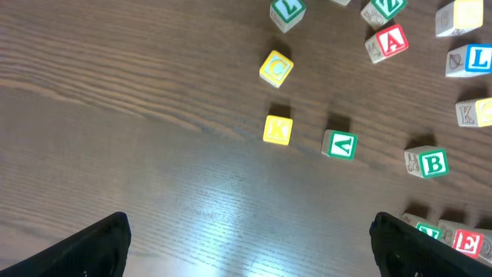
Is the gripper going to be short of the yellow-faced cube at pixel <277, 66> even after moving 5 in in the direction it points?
Yes
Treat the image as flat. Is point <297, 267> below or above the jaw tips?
Below
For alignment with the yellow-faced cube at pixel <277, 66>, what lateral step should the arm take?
Right by 1.4 in
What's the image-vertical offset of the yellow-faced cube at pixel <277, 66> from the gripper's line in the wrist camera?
Up by 0.8 in
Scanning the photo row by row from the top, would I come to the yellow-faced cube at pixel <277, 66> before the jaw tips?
Yes
